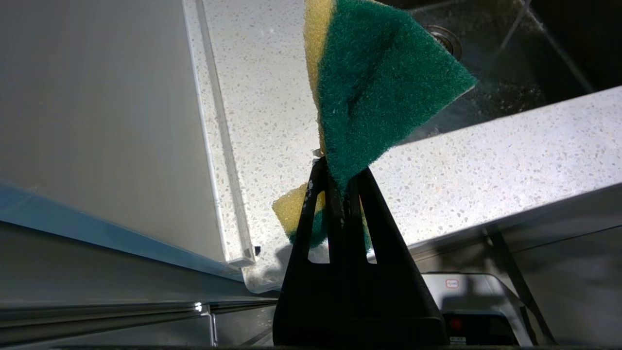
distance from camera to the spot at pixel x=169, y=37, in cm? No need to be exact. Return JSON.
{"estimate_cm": 28}
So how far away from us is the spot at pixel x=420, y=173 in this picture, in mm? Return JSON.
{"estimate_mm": 320}
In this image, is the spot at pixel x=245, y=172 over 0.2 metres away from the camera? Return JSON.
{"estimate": true}
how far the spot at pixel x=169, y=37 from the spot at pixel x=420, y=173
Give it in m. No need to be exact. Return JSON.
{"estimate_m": 0.26}
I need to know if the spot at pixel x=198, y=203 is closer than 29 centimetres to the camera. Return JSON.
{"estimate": true}
